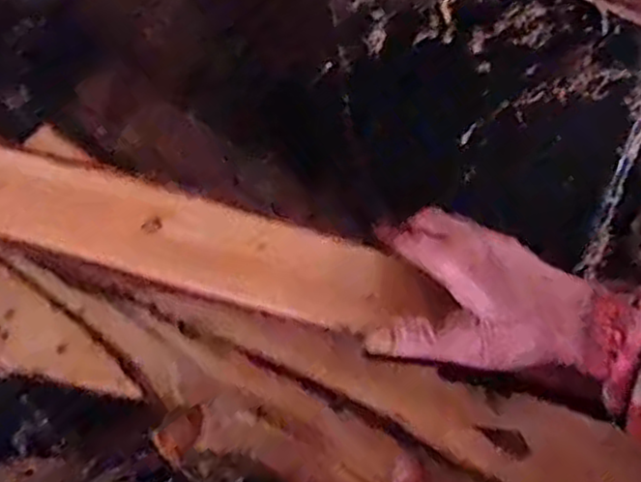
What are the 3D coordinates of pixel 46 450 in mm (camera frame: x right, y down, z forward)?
(-166, 128, 503)

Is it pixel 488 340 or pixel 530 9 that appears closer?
pixel 488 340

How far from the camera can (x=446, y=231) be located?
18.20 inches

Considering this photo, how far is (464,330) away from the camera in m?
0.41

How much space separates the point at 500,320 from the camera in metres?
0.41

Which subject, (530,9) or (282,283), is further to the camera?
(530,9)

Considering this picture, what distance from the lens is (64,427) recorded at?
506mm

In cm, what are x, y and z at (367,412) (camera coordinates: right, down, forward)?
(2.9, 9.8, 43.9)

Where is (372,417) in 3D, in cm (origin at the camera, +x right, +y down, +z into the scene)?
(3.2, 10.1, 43.8)

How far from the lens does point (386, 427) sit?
43.7 cm

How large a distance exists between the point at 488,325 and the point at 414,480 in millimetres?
95

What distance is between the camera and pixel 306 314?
0.44 meters

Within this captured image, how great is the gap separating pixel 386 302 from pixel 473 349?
62mm

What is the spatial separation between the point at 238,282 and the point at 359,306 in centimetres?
7.1

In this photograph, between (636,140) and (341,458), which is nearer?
(341,458)

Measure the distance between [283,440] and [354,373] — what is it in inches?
2.20

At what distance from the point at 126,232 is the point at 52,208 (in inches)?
1.74

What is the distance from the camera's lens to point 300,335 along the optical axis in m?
0.44

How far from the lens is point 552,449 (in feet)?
1.40

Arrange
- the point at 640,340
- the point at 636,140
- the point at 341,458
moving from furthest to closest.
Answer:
1. the point at 636,140
2. the point at 341,458
3. the point at 640,340

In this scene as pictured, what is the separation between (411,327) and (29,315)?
0.799 feet

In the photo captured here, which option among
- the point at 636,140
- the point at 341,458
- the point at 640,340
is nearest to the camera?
the point at 640,340

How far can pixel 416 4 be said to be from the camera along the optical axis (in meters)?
0.60
